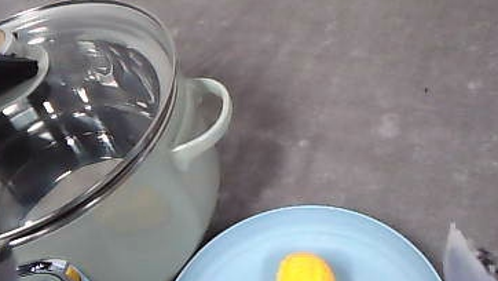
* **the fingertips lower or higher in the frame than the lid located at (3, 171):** Lower.
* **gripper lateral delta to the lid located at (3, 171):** 199 mm left.
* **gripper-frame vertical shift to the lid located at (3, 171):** 146 mm down.
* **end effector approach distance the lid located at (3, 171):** 371 mm.
